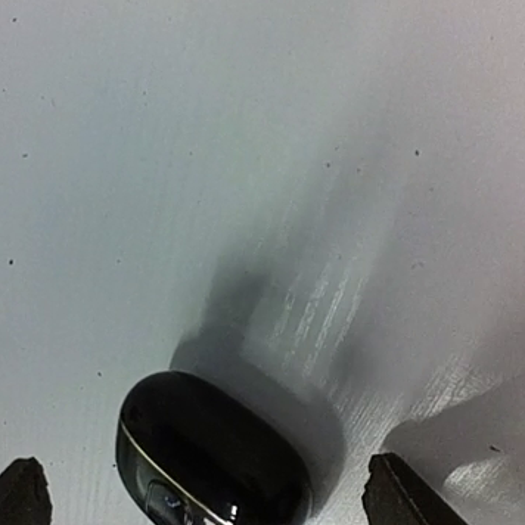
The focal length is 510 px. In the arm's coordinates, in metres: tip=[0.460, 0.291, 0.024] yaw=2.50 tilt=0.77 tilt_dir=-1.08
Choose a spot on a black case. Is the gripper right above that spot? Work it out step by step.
Black case: pixel (223, 484)
Where the gripper would land: (225, 476)
Error right in the image: about 0.000 m
Error up in the image: about -0.001 m
Image right, in the arm's axes = (cos(yaw), sin(yaw)) = (cos(2.50), sin(2.50)) = (-0.801, 0.598)
Image up, in the arm's axes = (-sin(yaw), cos(yaw)) = (-0.598, -0.801)
Move = error right * image right + error up * image up = 0.000 * (-0.801, 0.598) + (-0.001) * (-0.598, -0.801) = (0.001, 0.001) m
New position = tip + move = (0.460, 0.291) + (0.001, 0.001) = (0.461, 0.292) m
Length of the move = sqrt(0.001^2 + 0.001^2) = 0.001 m
Lined up (within 0.02 m)? 0.001 < 0.02, so yes
